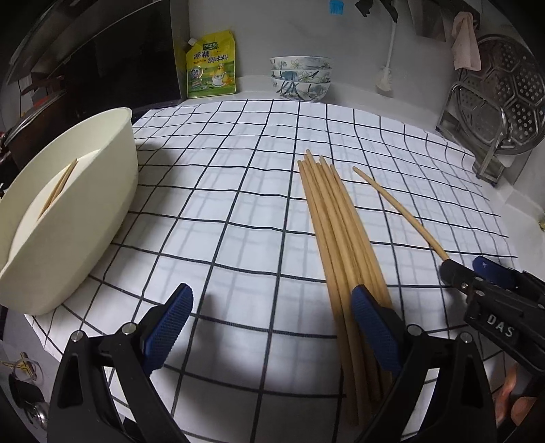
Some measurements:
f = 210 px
<question>What's the z-distance of the checked cloth at [232, 191] from the camera in centimeters?</question>
<answer>19.1 cm.</answer>
<question>Is point [264, 109] in excess of 20 cm from the lens? Reply YES or NO.</question>
<answer>YES.</answer>
<question>Does point [257, 176] lie farther from the camera than point [135, 276]? Reply YES or NO.</question>
<answer>YES.</answer>
<question>How far is point [284, 176] from me, looking through this camera in centimeters?</question>
<answer>20.6 cm.</answer>
<question>Determine the distance from point [391, 314] to the checked cloth at [232, 191]. Report lengths in centimeters.</question>
<answer>16.3 cm.</answer>
<question>point [218, 66] further than 90 cm from cam
Reply YES or NO.</question>
<answer>NO.</answer>
